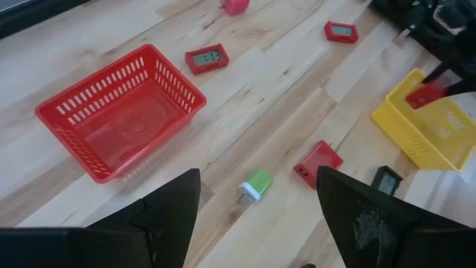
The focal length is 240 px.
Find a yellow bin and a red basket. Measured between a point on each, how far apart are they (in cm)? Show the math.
Yellow bin: pixel (432, 130), depth ≈ 44.6 cm
Red basket: pixel (117, 114), depth ≈ 32.7 cm
Gap across the image ≈ 52.8 cm
Depth gap = 44.6 - 32.7 = 11.9 cm
Total distance = sqrt(gap across the image^2 + depth gap^2) = sqrt(52.8^2 + 11.9^2) = 54.1 cm
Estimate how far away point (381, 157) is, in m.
0.403
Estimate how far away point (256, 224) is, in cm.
32.0
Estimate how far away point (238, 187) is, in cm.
33.0
